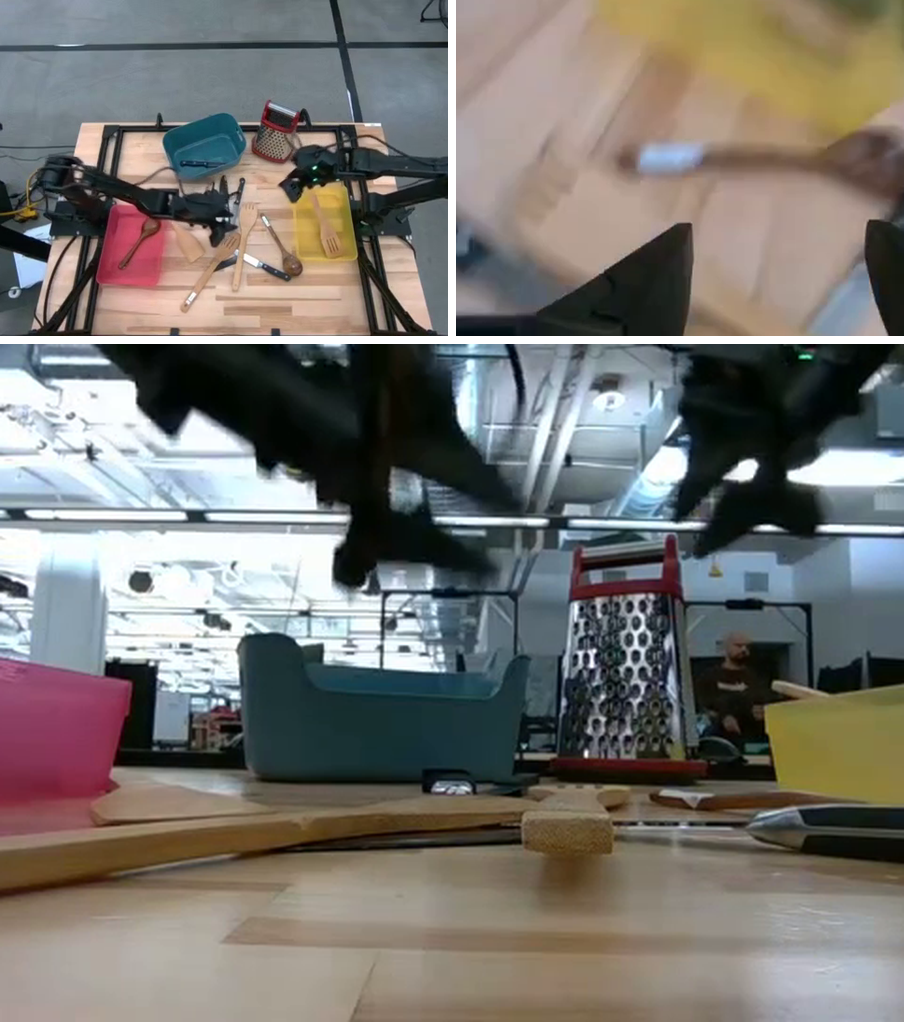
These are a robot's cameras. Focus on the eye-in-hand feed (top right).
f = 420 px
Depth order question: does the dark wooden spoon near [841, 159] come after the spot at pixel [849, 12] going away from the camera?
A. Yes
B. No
B
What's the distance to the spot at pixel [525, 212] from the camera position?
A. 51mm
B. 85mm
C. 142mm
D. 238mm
D
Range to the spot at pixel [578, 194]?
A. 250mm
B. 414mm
A
